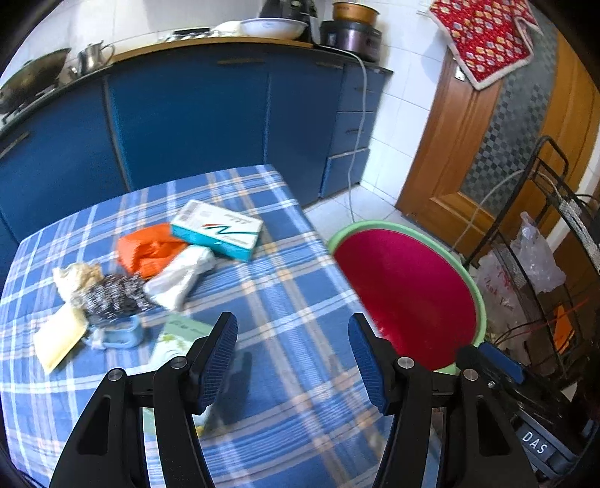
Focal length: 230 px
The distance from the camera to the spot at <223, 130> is 58.4 cm.
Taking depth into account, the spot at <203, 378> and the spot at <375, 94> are 132.1 cm apart.
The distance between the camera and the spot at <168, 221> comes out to 26.9 cm.
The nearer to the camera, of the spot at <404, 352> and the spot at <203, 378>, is the spot at <203, 378>.
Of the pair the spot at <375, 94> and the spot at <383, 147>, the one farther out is the spot at <383, 147>.
